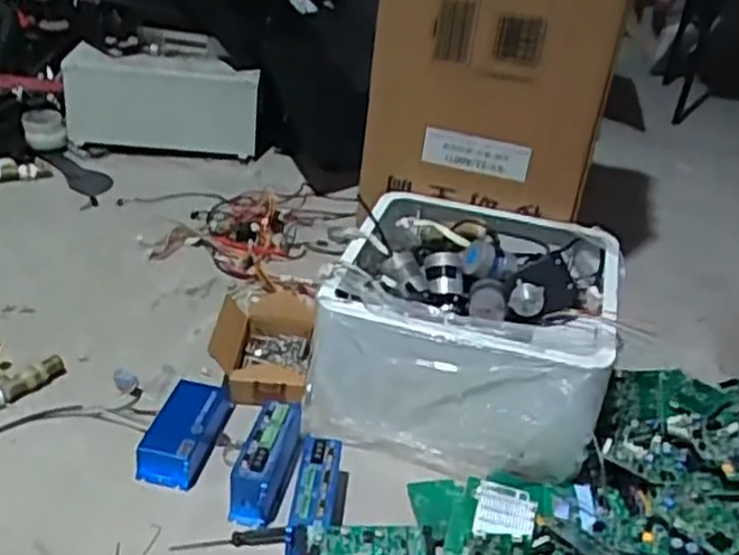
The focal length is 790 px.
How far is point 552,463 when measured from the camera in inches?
40.68

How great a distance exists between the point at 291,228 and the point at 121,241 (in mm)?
307

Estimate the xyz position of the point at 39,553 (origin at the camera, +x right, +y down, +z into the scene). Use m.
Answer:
(-0.374, 0.313, 0.895)

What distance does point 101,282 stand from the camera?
1.375 metres

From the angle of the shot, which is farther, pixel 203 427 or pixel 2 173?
pixel 2 173

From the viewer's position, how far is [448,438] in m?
1.049

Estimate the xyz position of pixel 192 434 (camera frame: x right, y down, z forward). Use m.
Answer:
(-0.226, 0.201, 1.008)

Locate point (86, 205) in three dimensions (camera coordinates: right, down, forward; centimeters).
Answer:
(-52.4, -13.4, 146.5)

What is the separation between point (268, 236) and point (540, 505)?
0.676 m

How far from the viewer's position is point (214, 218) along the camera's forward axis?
1439 millimetres

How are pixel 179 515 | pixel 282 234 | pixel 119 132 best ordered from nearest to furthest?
pixel 179 515, pixel 282 234, pixel 119 132

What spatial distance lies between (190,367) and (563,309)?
1.769 feet

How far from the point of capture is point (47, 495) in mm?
956

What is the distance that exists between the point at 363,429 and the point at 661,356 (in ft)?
1.787

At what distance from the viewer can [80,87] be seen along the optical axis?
5.031 ft

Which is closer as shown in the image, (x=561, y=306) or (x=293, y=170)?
(x=561, y=306)

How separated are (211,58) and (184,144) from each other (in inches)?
7.26

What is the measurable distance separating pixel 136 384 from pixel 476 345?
0.476m

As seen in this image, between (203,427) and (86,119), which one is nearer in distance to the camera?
(203,427)

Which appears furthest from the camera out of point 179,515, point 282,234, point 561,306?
point 282,234

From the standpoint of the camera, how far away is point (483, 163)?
1.249m

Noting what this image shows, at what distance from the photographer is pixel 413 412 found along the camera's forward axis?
1.050m

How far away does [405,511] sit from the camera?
109.7 centimetres
